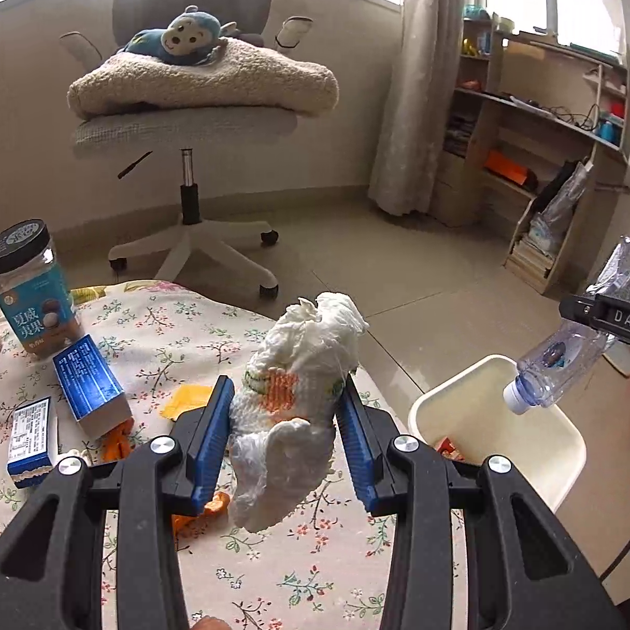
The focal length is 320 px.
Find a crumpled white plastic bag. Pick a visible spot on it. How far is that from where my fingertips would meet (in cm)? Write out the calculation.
Where the fingertips would meet: at (284, 389), depth: about 13.1 cm
Crumpled white plastic bag: at (297, 404), depth: about 10.2 cm
Forward = object depth - fingertip depth = 10.2 - 13.1 = -2.9 cm
Right of the fingertips: about 0.4 cm
Down from the fingertips: about -0.3 cm
Total distance = sqrt(forward^2 + right^2 + down^2) = sqrt((-2.9)^2 + 0.4^2 + (-0.3)^2) = 2.9 cm
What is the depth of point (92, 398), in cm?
24.7
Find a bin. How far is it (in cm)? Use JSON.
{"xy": [499, 430], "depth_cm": 39.4}
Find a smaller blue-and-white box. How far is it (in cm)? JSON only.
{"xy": [29, 435], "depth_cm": 22.4}
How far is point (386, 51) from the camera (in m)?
1.09
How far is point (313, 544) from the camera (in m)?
0.21
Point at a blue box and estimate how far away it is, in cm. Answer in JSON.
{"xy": [91, 388], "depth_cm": 25.4}
